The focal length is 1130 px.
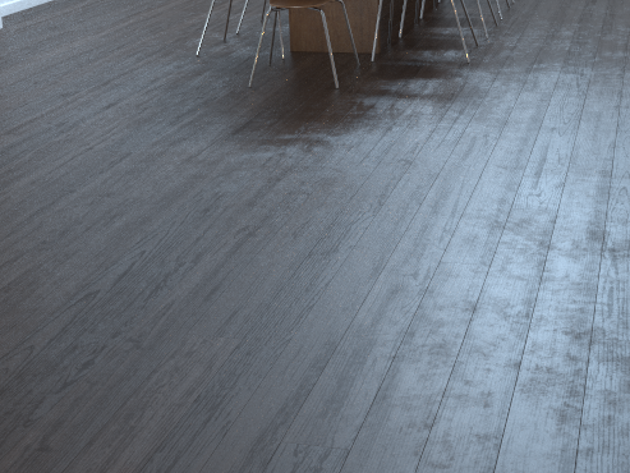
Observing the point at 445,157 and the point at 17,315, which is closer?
the point at 17,315

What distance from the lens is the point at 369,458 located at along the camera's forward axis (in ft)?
9.05

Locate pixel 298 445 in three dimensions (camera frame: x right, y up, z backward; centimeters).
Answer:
(-4, -52, -283)

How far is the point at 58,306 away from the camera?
3693 millimetres

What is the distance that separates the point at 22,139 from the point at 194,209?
149 cm

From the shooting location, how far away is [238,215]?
14.6ft

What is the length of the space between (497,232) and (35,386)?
5.93ft

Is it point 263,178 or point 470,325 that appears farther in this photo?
point 263,178

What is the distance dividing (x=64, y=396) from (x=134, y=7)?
6.80m

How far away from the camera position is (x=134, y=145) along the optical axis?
5.46 m

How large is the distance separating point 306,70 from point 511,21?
6.93 feet

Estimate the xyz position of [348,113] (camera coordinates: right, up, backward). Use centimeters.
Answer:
(17, 64, -589)

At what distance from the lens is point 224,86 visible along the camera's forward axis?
6570 millimetres

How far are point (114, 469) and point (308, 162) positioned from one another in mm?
2523

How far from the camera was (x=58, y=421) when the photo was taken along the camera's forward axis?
9.82ft

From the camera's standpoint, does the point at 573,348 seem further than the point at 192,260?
No

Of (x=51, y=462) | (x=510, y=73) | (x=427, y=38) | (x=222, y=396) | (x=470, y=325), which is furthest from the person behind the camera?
(x=427, y=38)

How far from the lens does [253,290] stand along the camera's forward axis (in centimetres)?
375

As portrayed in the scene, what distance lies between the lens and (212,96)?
6344 mm

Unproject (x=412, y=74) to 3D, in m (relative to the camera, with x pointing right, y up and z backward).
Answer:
(0.58, 0.96, -6.69)

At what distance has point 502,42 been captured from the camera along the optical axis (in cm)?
750

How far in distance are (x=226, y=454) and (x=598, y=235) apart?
1.87 metres

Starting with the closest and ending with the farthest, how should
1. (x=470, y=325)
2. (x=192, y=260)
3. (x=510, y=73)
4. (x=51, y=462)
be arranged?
1. (x=51, y=462)
2. (x=470, y=325)
3. (x=192, y=260)
4. (x=510, y=73)
